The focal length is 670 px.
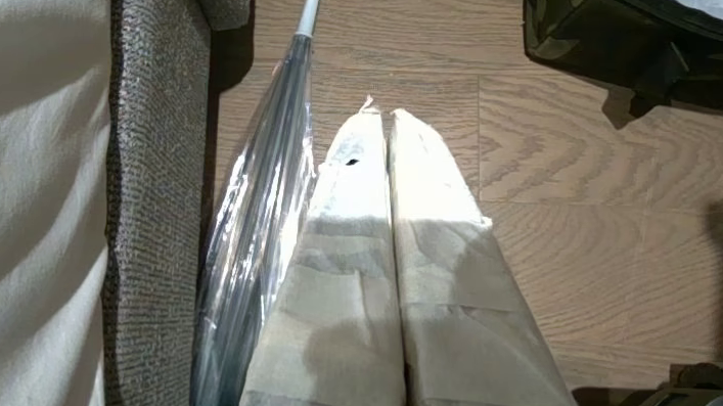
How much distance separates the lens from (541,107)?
2.251 feet

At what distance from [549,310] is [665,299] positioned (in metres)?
0.112

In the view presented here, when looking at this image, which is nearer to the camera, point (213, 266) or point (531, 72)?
point (213, 266)

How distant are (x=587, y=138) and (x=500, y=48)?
12.6 cm

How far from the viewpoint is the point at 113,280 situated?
324mm

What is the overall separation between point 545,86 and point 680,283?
0.760 feet

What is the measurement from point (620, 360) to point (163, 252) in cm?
46.1

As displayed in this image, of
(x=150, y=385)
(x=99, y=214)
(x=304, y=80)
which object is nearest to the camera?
(x=99, y=214)

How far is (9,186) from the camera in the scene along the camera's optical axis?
22.3cm

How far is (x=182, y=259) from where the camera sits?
458 mm

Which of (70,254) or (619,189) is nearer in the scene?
(70,254)

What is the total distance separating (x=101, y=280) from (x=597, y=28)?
18.64 inches

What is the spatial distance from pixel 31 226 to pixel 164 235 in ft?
0.538

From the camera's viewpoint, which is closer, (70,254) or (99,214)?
(70,254)

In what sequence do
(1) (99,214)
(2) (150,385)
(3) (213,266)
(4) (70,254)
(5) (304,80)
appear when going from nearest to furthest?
(4) (70,254) < (1) (99,214) < (2) (150,385) < (3) (213,266) < (5) (304,80)

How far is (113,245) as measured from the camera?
0.324 m

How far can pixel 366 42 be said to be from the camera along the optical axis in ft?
2.256

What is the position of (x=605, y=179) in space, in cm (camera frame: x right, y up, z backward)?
(24.0, 2.4, -68.0)

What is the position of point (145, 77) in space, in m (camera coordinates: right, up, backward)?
(-0.118, 0.068, -0.352)

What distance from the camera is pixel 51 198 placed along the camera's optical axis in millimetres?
251

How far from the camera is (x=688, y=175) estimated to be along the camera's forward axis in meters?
0.684

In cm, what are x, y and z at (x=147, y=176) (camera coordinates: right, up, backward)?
(-11.8, 1.5, -35.8)

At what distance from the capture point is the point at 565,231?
0.671 metres
